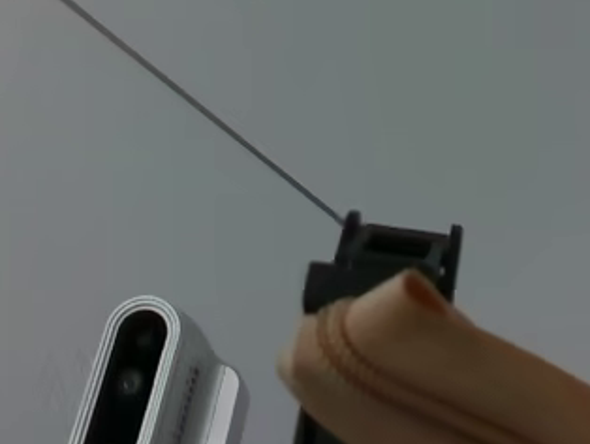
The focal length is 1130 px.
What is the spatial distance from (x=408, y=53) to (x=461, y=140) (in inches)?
2.58

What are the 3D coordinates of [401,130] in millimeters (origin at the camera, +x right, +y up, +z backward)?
(68, 58, -722)

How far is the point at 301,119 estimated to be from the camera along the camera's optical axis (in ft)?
2.36

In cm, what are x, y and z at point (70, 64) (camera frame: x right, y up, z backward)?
(-13.9, 9.8, -71.0)

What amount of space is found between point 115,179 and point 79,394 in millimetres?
140

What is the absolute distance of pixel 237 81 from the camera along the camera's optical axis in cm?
71.4

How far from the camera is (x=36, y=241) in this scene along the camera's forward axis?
729 millimetres

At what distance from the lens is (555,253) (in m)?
0.74

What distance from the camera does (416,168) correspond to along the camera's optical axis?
2.386 feet

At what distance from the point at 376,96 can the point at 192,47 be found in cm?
12.0

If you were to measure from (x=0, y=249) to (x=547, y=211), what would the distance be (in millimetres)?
349

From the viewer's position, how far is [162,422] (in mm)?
284

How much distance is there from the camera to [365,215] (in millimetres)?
733

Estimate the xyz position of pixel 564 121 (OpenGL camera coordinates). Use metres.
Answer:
(0.174, 0.065, -0.723)

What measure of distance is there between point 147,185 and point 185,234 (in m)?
0.04

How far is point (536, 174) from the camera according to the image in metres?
0.73

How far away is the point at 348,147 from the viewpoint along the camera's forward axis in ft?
2.37

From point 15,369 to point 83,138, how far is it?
0.15 m
